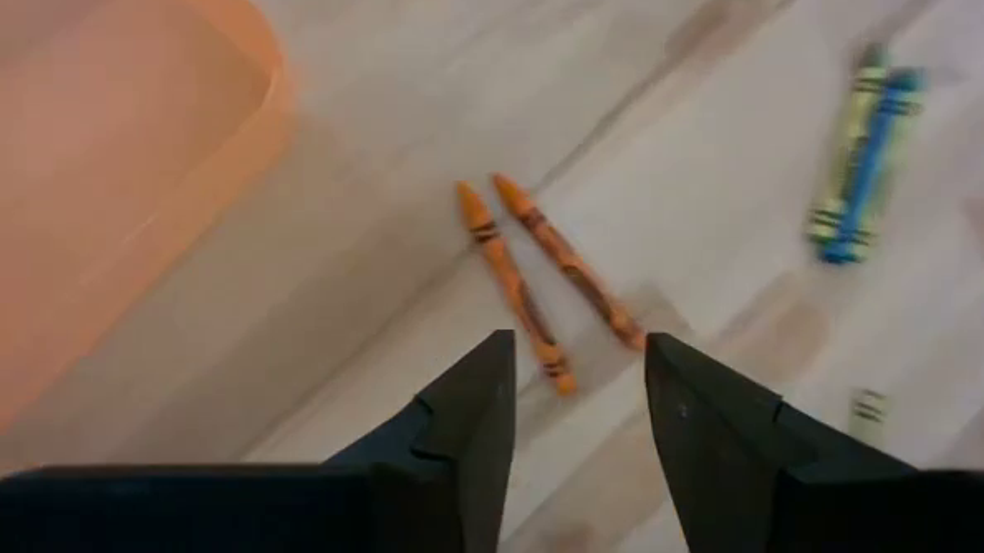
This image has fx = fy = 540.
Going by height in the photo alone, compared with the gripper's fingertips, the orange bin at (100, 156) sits higher.
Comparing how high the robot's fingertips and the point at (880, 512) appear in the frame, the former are higher.
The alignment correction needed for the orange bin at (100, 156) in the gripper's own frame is 156 mm left and 28 mm up.
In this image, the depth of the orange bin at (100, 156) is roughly 177 mm.
